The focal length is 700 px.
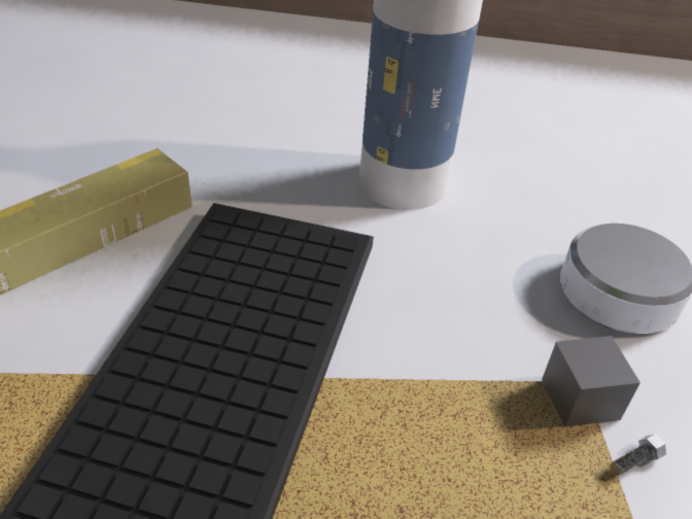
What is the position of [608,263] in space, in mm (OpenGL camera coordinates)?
(179, -2, -487)

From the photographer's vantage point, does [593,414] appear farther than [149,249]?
No

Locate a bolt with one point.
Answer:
[639, 454]

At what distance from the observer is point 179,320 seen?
448 millimetres

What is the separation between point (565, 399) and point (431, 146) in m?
0.217

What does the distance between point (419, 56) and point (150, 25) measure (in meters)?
0.453

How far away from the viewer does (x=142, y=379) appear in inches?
16.26

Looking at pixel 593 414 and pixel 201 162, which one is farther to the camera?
pixel 201 162

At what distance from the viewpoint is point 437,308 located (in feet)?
1.623

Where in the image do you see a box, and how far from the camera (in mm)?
(60, 226), 484 mm

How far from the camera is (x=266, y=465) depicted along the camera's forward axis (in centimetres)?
37.3

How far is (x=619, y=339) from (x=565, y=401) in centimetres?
8.8

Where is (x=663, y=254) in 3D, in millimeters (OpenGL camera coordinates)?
(221, 3, -497)

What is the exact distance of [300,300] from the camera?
468mm

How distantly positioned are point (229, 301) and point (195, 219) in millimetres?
115

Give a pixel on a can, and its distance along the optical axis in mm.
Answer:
(627,278), 477 mm

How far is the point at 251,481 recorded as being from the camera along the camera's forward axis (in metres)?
0.366

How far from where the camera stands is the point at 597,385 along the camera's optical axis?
0.404 m

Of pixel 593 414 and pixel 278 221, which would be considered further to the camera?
pixel 278 221

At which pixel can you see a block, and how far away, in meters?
(589, 381), 0.405 meters

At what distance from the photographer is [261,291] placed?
1.547ft
